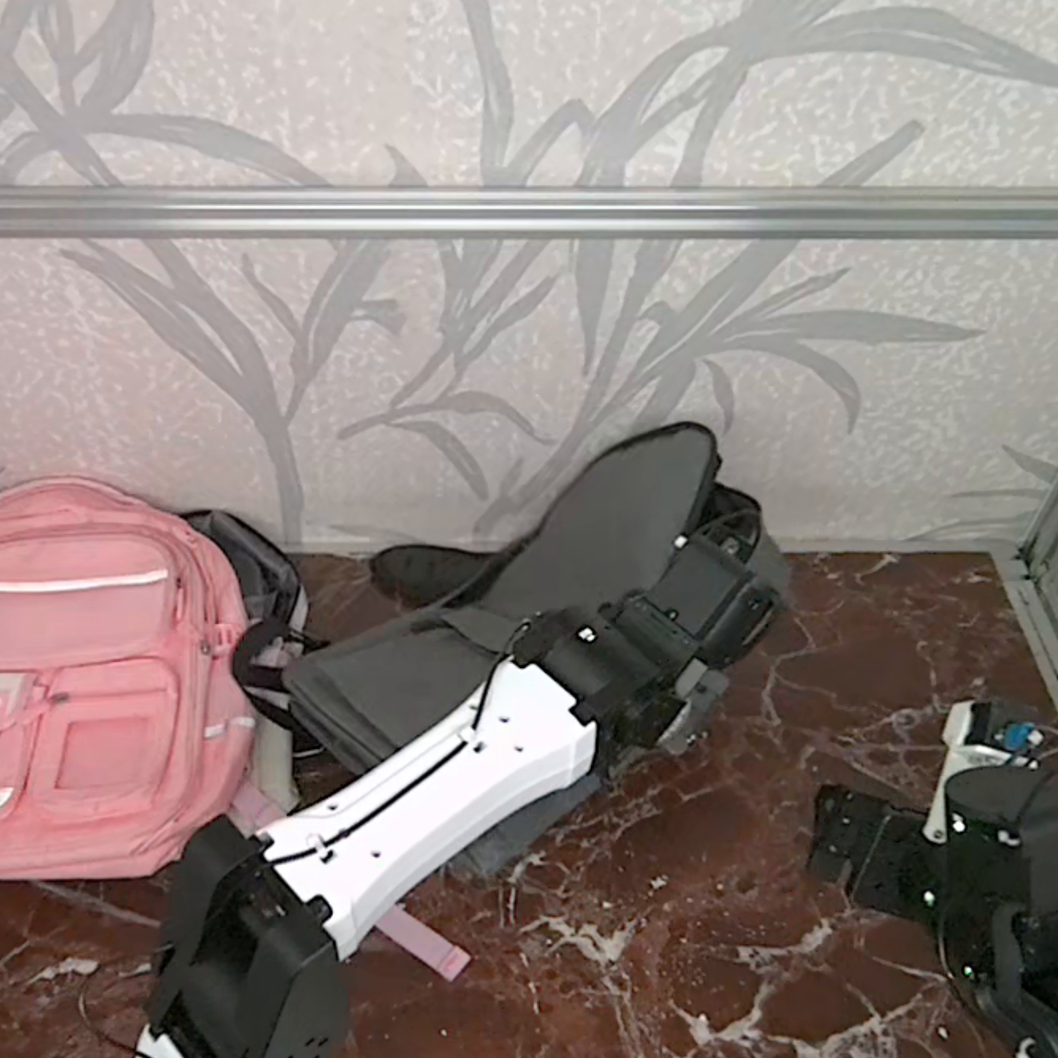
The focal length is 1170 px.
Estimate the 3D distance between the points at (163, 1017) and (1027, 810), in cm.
44.1
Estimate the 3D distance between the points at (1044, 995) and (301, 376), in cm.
81.8
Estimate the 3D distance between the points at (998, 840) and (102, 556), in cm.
83.0
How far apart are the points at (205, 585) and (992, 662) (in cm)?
77.2
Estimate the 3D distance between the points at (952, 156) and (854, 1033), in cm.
71.0
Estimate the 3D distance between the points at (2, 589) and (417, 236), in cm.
50.6
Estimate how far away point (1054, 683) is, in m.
1.14
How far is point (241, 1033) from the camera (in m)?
0.56
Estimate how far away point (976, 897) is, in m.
0.61
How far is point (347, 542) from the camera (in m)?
1.27
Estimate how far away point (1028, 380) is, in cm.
112.5
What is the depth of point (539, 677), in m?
0.62
